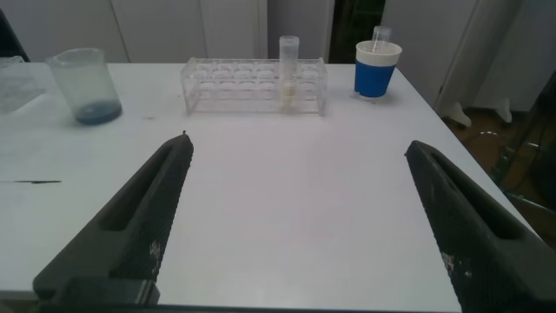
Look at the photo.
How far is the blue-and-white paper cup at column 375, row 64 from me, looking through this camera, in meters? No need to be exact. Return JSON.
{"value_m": 0.48}
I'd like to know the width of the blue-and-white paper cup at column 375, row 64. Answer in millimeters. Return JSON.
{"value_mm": 62}
